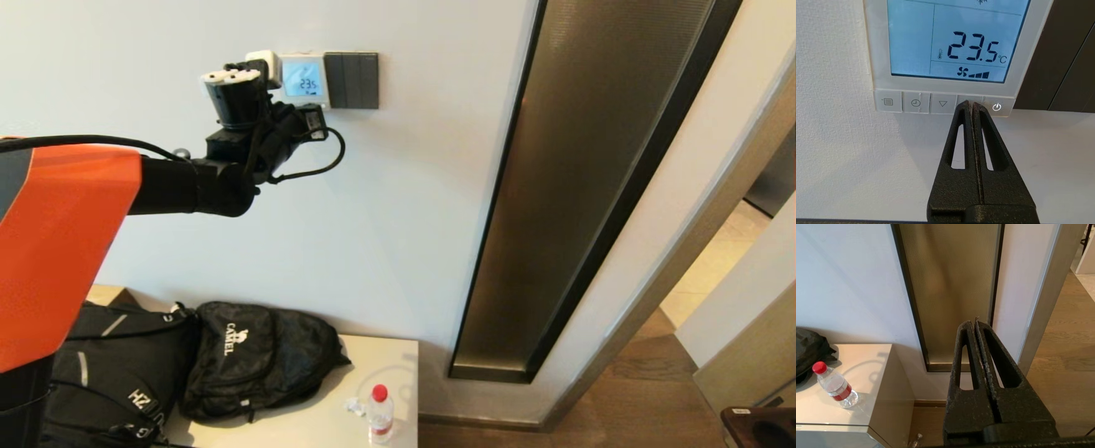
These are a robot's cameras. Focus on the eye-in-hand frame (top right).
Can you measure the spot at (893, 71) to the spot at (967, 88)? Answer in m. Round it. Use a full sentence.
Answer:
The spot at (967, 88) lies at a distance from the spot at (893, 71) of about 0.04 meters.
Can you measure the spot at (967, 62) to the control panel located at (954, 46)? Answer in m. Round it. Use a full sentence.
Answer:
The control panel located at (954, 46) lies at a distance from the spot at (967, 62) of about 0.01 meters.
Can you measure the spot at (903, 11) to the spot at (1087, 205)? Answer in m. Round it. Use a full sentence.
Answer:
The spot at (1087, 205) lies at a distance from the spot at (903, 11) of about 0.29 meters.
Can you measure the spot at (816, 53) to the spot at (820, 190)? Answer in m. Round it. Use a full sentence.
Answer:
The spot at (820, 190) lies at a distance from the spot at (816, 53) of about 0.13 meters.
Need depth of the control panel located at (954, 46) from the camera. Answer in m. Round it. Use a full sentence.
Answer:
The camera sees the control panel located at (954, 46) at a depth of 0.10 meters.
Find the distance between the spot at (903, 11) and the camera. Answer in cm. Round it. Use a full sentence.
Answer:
From the lens, the spot at (903, 11) is about 9 centimeters away.
